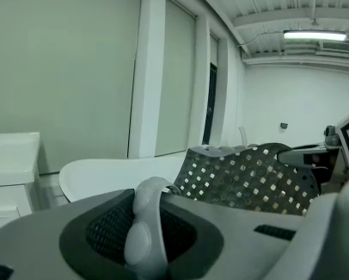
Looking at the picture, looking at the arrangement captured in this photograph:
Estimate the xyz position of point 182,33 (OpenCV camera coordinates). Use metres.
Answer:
(0.198, -1.460, 1.515)

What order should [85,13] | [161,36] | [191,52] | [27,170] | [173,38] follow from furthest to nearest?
[191,52]
[173,38]
[161,36]
[85,13]
[27,170]

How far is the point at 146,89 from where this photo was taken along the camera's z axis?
1106 millimetres

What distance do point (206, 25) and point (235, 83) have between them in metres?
1.52

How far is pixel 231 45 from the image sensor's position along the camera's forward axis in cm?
247.6

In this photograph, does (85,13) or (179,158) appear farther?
(179,158)

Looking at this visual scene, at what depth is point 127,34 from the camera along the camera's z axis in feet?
3.14

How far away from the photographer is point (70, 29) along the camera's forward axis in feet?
1.90

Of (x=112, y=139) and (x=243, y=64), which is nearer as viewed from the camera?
(x=112, y=139)

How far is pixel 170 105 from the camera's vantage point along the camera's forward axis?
161.0 cm

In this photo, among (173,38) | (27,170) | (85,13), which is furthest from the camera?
(173,38)

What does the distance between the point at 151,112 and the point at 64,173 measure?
90.9 centimetres

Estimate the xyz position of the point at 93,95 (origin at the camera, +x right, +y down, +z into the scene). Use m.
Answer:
(-0.651, -0.368, 0.882)

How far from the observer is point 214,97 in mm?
2652

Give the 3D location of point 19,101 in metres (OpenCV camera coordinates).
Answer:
(-1.015, -0.246, 0.457)

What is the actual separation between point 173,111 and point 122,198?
1.65 meters

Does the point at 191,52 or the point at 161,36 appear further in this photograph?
the point at 191,52

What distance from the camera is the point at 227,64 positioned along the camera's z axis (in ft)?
7.87

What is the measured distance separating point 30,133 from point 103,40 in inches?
37.53

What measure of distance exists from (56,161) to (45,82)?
0.64 m

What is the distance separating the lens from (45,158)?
68.4cm

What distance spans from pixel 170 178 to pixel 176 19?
2017 mm

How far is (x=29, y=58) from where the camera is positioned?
423 millimetres
